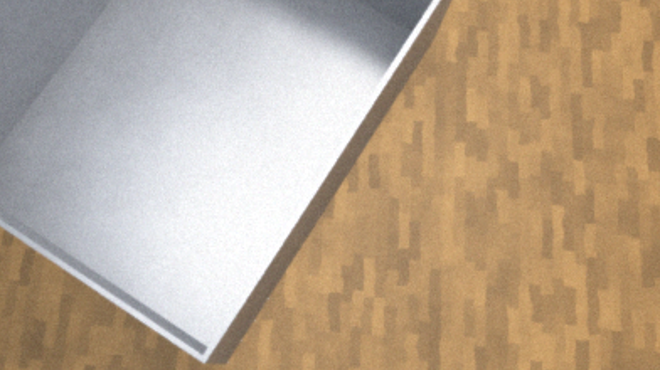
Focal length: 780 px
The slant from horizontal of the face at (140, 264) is 0 deg.
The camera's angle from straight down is 13 deg.
